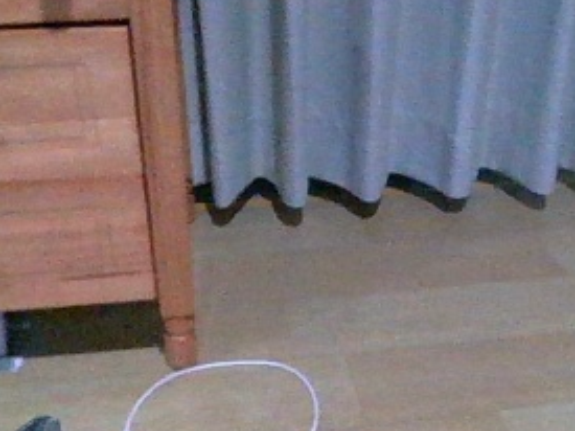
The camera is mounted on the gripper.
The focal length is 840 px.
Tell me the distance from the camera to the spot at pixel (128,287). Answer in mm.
roughly 942 mm
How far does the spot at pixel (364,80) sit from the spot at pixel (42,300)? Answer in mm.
roughly 506 mm
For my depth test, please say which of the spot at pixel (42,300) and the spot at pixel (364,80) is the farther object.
the spot at pixel (364,80)
